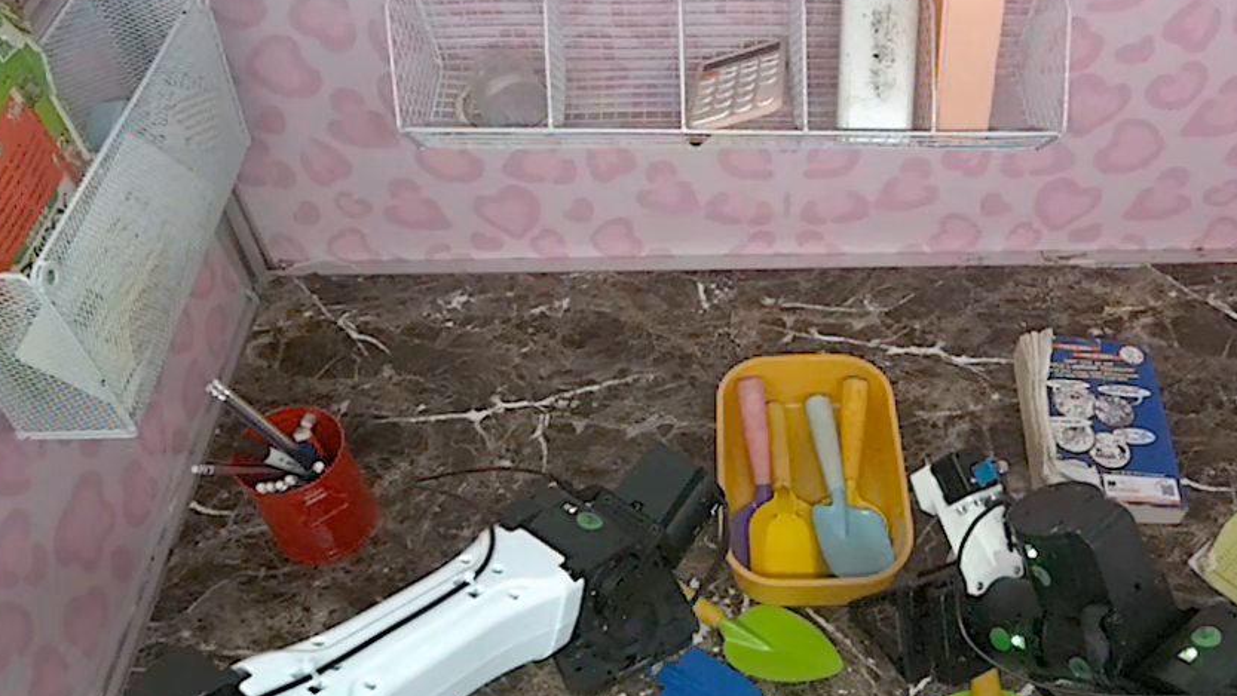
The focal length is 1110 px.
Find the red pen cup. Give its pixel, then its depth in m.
(294, 460), 0.971 m
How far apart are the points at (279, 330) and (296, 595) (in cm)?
33.0
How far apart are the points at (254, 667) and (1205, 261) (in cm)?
109.3
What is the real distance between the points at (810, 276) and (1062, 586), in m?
0.638
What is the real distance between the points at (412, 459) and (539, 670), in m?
0.263
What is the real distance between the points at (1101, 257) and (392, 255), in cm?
80.6
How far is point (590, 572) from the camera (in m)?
0.599
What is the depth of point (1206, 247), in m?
1.271
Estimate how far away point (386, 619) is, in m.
0.524
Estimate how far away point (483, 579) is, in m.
0.569
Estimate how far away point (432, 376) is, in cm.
114.1
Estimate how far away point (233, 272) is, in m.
1.239
